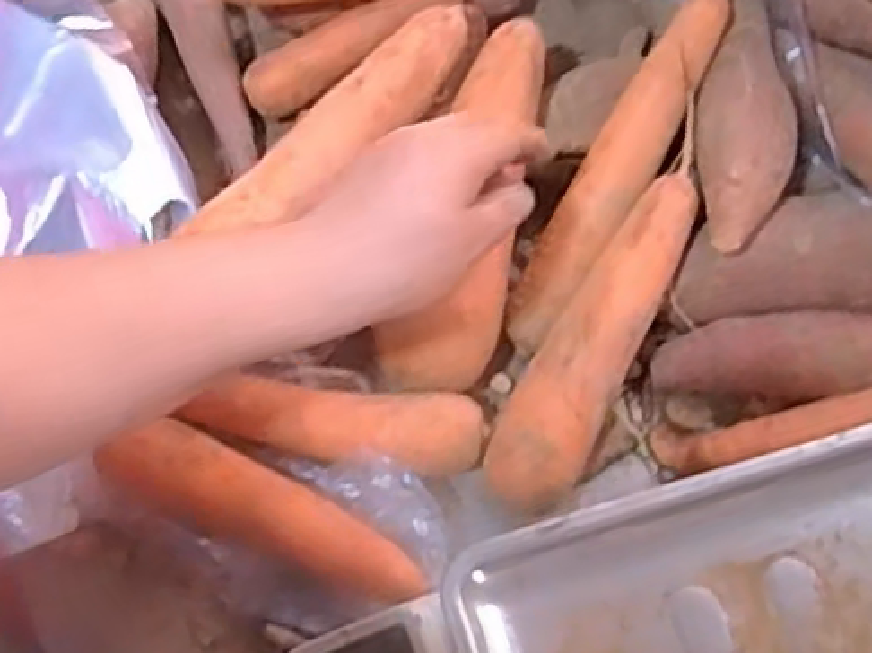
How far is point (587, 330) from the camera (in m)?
0.502
